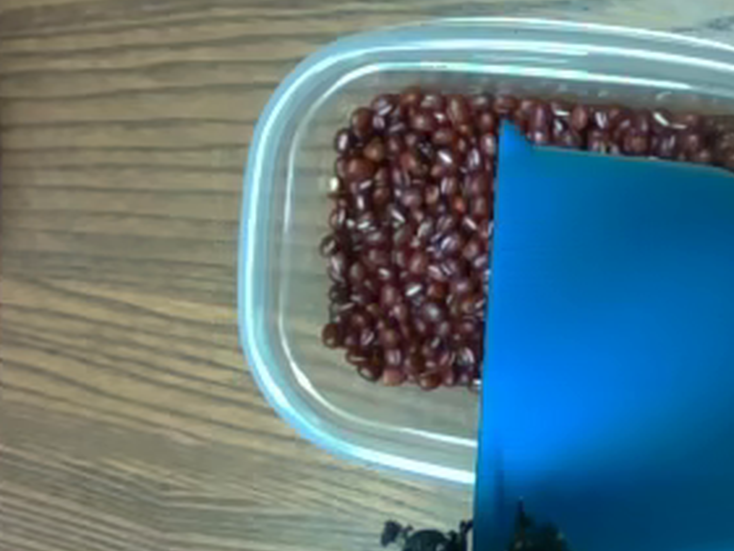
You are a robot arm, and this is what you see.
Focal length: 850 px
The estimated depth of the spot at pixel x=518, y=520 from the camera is 9 centimeters.
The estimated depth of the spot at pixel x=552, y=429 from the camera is 10 centimeters.
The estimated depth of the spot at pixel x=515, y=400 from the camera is 10 centimeters.
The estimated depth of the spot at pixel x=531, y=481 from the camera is 10 centimeters.
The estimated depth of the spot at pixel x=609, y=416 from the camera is 10 centimeters.
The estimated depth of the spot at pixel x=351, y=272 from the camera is 26 centimeters.
